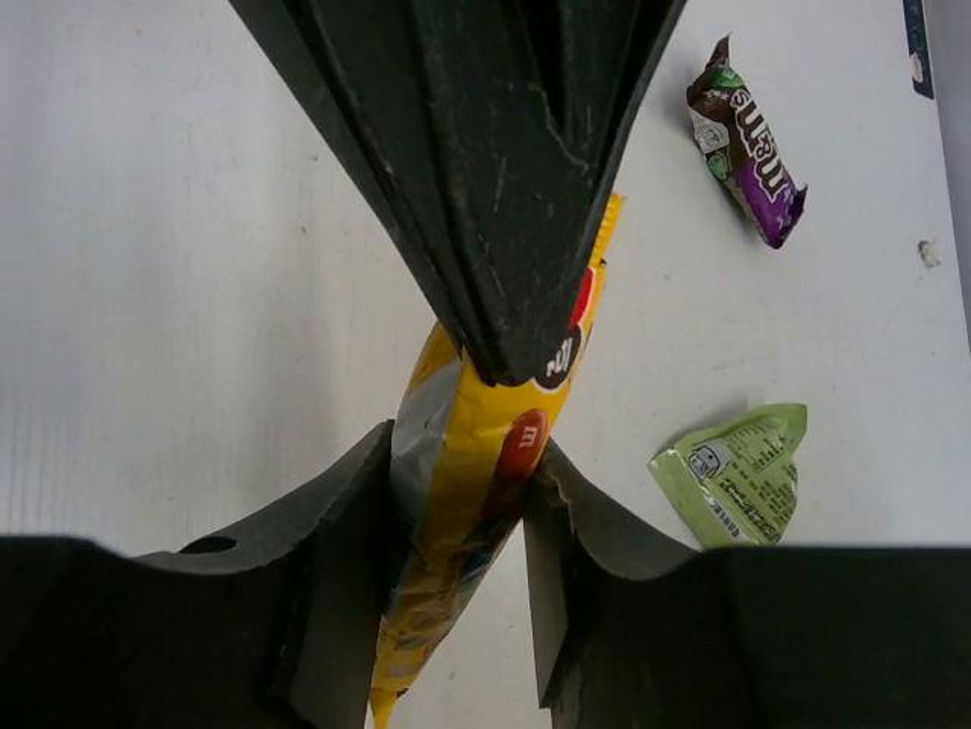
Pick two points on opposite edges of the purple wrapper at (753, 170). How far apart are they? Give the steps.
Physical size ≈ 11.3 cm
Edge pixels: (702, 71), (787, 236)
Size in the image = √((787 − 702)² + (236 − 71)²) = 186 px
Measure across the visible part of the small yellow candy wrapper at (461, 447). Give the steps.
Physical size ≈ 2.9 cm
Edge pixels: (396, 422), (532, 475)
Size in the image = √((532 − 396)² + (475 − 422)²) = 146 px
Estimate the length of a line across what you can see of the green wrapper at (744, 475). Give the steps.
Physical size ≈ 7.4 cm
Edge pixels: (656, 480), (797, 473)
Size in the image = √((797 − 656)² + (480 − 473)²) = 141 px
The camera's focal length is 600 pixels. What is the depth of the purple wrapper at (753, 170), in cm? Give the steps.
Depth = focal length × physical size / size in the image = 600 × 11.3 / 186 = 36.5 cm
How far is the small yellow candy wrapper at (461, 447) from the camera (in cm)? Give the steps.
Depth = focal length × physical size / size in the image = 600 × 2.9 / 146 = 11.9 cm
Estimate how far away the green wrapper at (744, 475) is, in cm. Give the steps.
Depth = focal length × physical size / size in the image = 600 × 7.4 / 141 = 31.5 cm
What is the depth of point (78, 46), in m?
0.221
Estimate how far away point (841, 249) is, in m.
0.439
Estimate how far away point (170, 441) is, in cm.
21.9
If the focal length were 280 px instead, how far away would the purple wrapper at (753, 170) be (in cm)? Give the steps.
Depth = focal length × physical size / size in the image = 280 × 11.3 / 186 = 17.0 cm
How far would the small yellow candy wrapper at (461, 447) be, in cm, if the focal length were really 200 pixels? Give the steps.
Depth = focal length × physical size / size in the image = 200 × 2.9 / 146 = 4.0 cm
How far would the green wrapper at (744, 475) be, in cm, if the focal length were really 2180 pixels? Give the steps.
Depth = focal length × physical size / size in the image = 2180 × 7.4 / 141 = 114.4 cm
